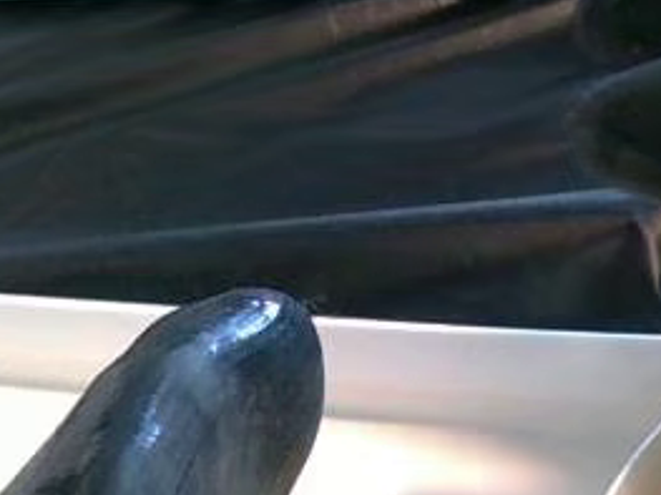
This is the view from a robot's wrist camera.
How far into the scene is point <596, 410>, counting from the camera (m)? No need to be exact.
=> Around 0.23m.
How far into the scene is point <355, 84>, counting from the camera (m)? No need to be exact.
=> Around 0.38m.
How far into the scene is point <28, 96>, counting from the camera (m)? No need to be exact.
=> Around 0.43m.
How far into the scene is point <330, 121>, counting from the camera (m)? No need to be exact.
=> Around 0.36m.
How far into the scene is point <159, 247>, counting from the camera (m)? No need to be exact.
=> Around 0.33m.
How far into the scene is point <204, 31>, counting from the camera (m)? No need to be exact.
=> Around 0.44m.
